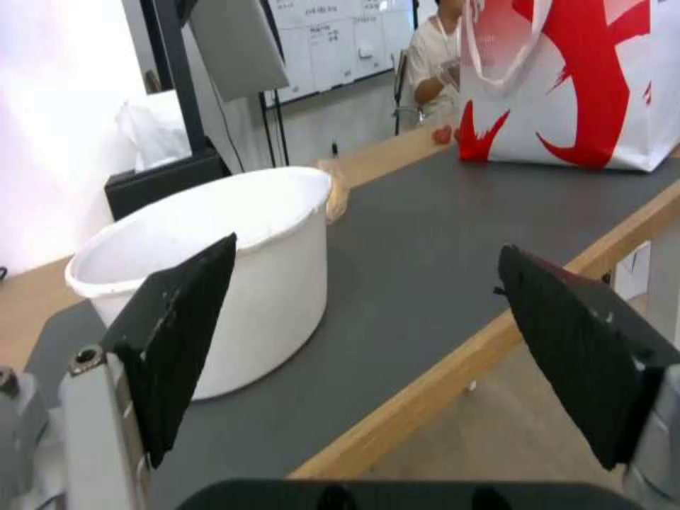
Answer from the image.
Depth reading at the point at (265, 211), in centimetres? 41.0
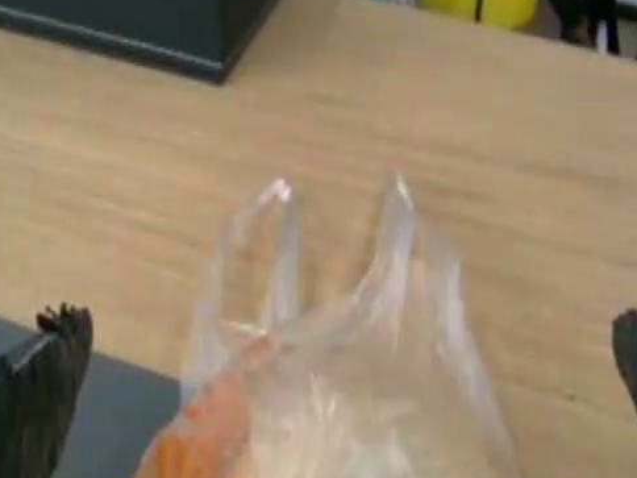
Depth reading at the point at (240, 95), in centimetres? 30.7
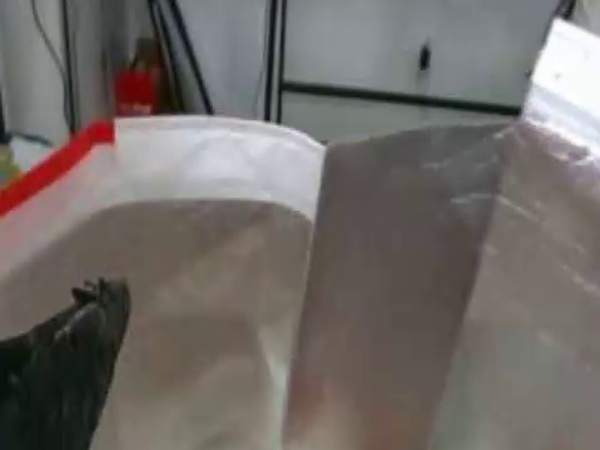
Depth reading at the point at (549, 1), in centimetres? 299.5
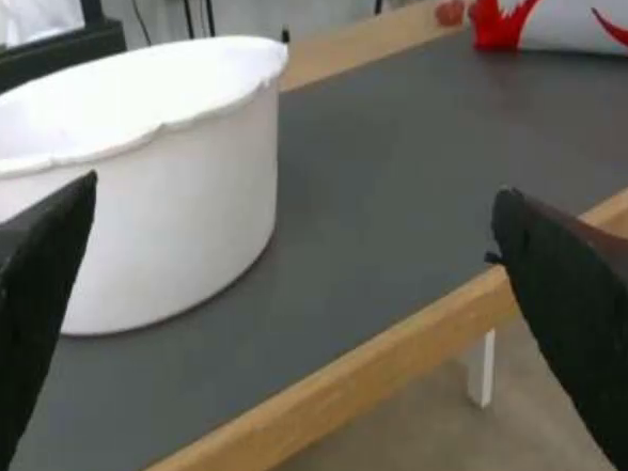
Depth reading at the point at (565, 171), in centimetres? 38.8
